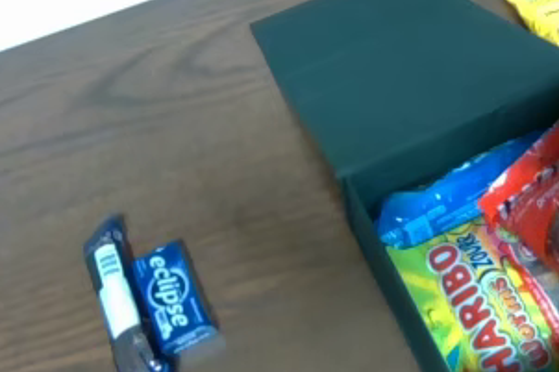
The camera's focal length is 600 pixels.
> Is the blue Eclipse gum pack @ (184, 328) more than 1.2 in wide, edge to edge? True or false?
true
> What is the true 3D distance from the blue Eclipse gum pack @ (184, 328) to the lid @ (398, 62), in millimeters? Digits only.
278
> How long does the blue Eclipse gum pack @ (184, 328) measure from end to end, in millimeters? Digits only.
80
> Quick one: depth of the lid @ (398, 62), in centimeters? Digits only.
51.6
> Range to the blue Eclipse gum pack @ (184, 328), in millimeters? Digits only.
427
